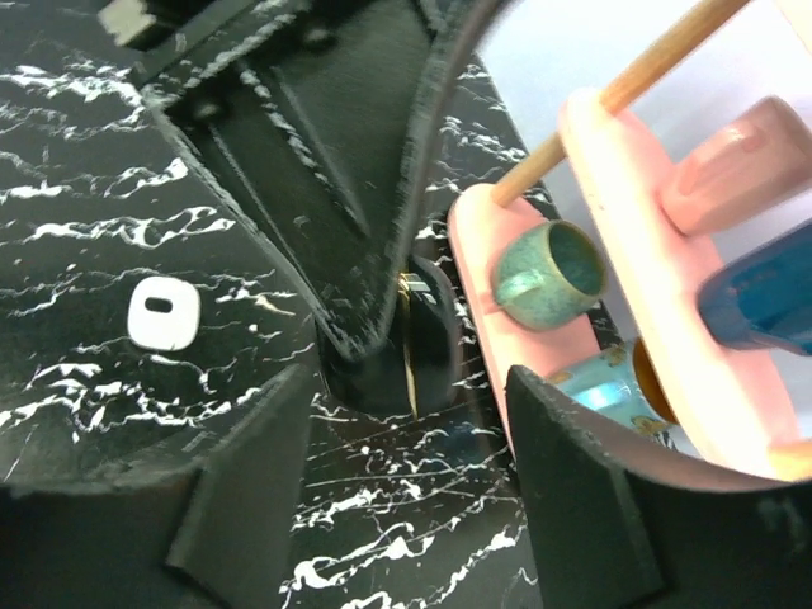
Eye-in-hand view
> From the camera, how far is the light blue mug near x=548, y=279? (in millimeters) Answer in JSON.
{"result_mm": 473}
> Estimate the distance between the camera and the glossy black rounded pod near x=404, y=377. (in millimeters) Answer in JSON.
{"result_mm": 150}
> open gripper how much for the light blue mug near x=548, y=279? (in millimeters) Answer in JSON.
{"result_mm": 100}
